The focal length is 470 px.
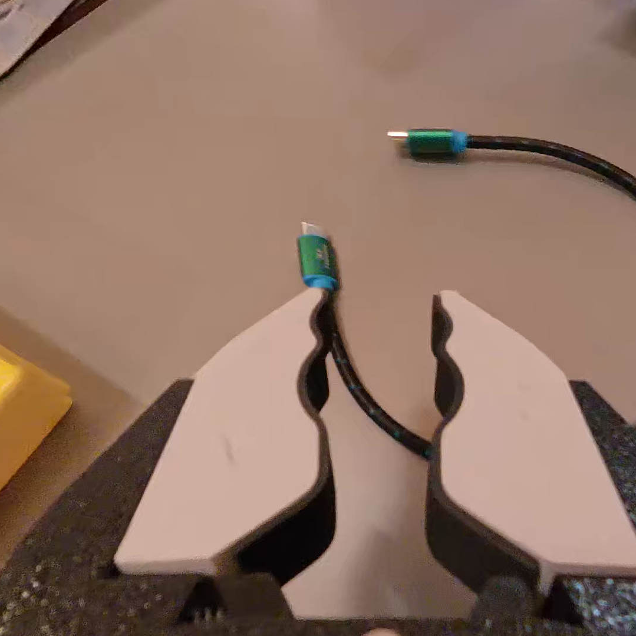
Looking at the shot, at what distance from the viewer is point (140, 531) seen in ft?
0.226

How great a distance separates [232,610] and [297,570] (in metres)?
0.017

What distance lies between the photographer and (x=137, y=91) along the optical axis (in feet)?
1.206

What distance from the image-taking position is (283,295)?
0.819 feet

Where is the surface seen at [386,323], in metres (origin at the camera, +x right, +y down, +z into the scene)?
(0.035, 0.003, 0.226)

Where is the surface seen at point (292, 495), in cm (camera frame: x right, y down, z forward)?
(-0.3, 2.6, 7.0)

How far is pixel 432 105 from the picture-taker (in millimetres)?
288

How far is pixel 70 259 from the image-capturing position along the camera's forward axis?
30.1 cm

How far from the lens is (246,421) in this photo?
8.5 centimetres

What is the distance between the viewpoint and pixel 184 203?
301 mm

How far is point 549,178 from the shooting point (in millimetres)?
240

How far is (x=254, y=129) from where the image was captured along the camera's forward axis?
1.040 ft

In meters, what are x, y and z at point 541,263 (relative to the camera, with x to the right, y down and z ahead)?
(0.110, -0.026, 0.218)
